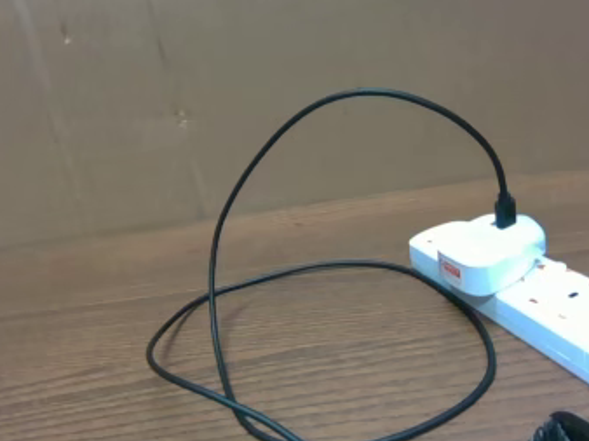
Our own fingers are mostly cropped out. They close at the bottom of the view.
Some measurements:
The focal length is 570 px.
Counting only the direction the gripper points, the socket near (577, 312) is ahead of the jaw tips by 22.5 cm.
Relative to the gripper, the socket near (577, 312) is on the right.
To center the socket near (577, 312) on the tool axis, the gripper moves 19.2 cm right and 11.9 cm down.
